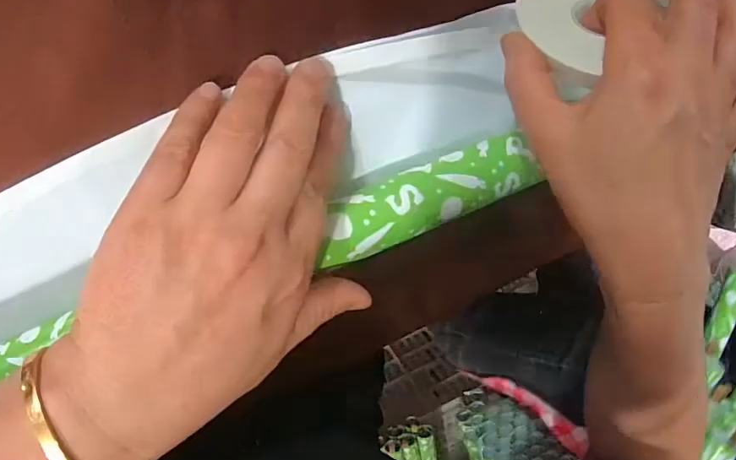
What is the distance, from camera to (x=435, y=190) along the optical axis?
231mm

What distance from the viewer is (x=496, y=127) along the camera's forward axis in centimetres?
25.5

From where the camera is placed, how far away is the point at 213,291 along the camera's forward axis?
15.8cm

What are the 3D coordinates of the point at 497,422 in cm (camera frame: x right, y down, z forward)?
(24.6, 33.7, 87.3)

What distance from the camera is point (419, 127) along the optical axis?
0.797 feet

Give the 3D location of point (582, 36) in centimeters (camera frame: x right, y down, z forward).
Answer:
(9.9, -8.6, 20.6)

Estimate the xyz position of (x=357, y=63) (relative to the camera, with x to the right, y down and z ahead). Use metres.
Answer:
(-0.002, -0.072, 0.218)

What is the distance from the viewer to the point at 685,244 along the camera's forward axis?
0.17m

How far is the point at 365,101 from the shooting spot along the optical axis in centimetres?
22.8

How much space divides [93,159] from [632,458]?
1.053ft

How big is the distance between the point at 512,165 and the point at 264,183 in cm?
12.6

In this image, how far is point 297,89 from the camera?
195mm

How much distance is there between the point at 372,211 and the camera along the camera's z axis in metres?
0.22

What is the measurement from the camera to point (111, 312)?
150 mm
